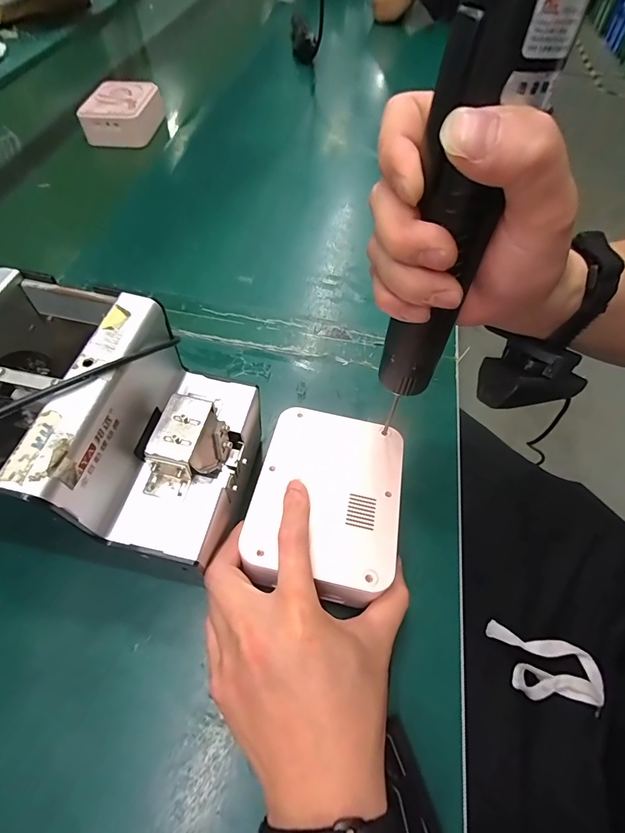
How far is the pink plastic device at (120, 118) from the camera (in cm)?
64.2
